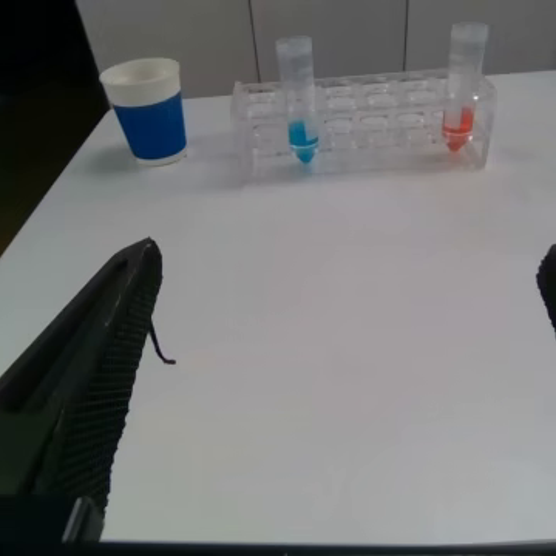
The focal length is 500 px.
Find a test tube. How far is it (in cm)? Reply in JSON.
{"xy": [292, 45], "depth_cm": 44.0}
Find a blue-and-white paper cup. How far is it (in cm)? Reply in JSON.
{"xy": [142, 84], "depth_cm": 46.7}
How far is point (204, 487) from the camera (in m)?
0.258
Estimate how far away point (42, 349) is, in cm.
8.2
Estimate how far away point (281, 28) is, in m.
1.272
